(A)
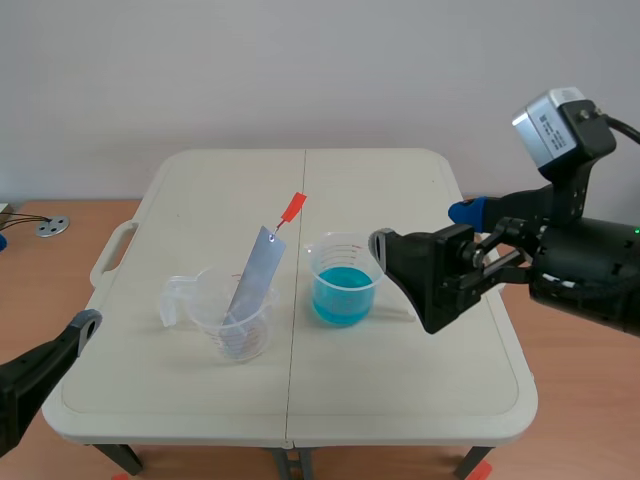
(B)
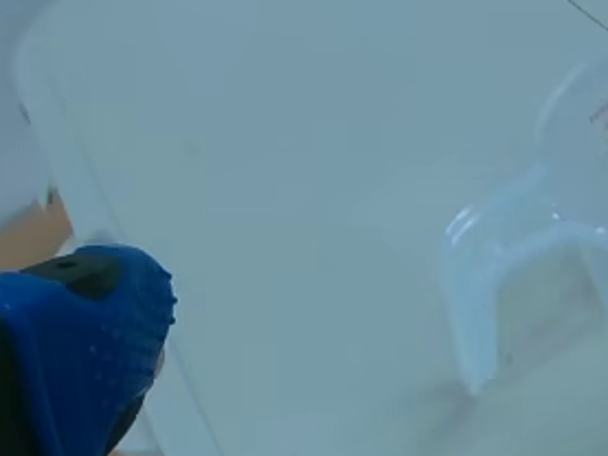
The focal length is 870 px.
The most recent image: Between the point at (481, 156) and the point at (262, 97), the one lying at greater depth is the point at (262, 97).
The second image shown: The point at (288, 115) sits 46.4 cm from the camera.
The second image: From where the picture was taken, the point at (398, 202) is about 40.2 cm away.
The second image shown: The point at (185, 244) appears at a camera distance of 43.6 cm.
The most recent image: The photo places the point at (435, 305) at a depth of 36.2 cm.
